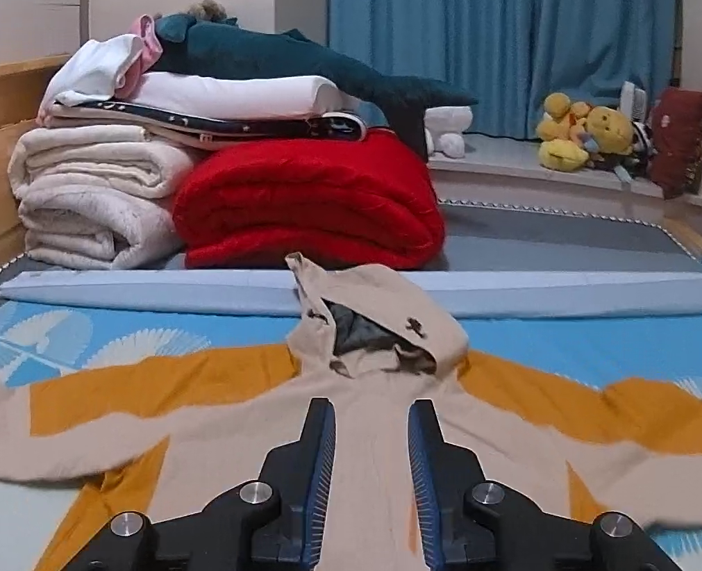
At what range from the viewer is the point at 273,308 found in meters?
0.77

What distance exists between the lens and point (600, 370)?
0.58 meters

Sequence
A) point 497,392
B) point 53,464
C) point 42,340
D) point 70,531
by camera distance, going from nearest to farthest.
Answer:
point 70,531 < point 53,464 < point 497,392 < point 42,340

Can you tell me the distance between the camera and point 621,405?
0.47 m

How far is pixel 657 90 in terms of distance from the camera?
145.5 centimetres

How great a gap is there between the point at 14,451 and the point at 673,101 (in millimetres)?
1906

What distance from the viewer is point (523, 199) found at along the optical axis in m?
1.26

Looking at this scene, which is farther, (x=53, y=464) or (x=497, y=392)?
(x=497, y=392)

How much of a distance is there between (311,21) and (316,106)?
0.95 meters

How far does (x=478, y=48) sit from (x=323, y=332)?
1660 mm

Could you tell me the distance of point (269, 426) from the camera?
1.638ft

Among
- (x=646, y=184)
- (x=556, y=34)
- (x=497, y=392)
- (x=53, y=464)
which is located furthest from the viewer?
(x=556, y=34)

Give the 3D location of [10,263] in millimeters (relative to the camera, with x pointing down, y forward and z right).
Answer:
(-77, 1006, -1042)

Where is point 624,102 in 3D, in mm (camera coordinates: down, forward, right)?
(-769, 1394, 1116)

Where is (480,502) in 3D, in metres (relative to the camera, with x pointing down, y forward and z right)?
(0.043, 0.075, 0.025)

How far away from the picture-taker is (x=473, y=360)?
2.000 feet

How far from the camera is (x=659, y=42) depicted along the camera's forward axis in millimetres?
1373

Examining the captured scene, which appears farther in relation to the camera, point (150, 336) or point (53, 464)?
point (150, 336)

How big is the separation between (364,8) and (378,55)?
0.782ft

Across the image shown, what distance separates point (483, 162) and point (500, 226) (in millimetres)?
240

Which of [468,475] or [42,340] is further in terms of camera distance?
[42,340]

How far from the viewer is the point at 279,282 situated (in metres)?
0.84
